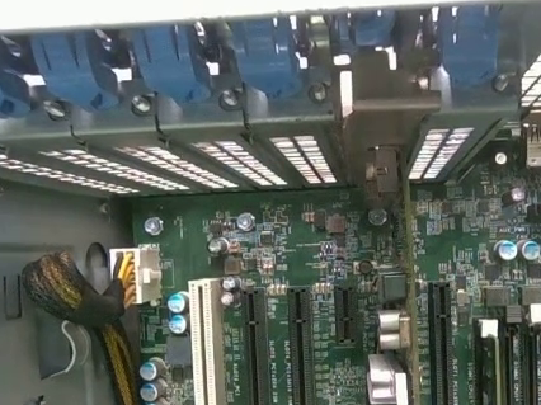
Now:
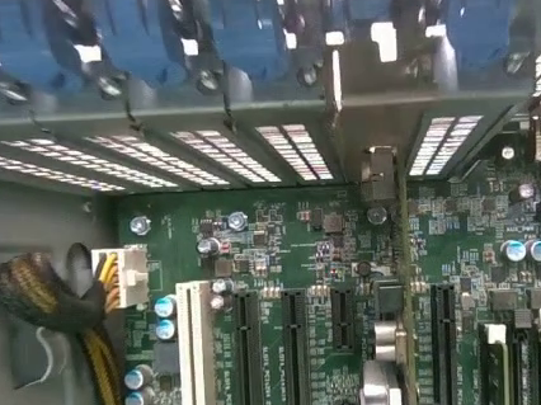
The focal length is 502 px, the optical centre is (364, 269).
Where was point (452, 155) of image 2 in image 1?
[448, 160]
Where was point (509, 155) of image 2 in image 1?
[502, 160]
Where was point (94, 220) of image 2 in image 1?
[110, 220]
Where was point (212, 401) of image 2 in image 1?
[222, 392]
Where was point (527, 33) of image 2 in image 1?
[513, 57]
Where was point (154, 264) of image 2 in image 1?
[166, 263]
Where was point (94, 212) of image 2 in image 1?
[110, 213]
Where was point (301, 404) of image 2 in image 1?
[306, 394]
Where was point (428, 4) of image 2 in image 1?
[425, 30]
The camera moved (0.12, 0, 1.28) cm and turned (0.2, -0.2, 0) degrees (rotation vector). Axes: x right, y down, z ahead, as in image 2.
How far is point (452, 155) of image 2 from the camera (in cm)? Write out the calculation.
Match in image 1: (448, 160)
Lens distortion: small
With the camera's turn undone = (448, 160) rotated by (-0.2, 0.2, 0) degrees = (450, 162)
Shift in y = 162 - 155 = 7 px, too small to triangulate
Depth ≈ 16.1 cm
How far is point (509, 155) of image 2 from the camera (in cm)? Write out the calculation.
Match in image 1: (502, 160)
Lens distortion: small
With the camera's turn undone = (502, 160) rotated by (-0.2, 0.2, 0) degrees = (504, 162)
Shift in y = 162 - 155 = 7 px, too small to triangulate
Depth ≈ 20.1 cm
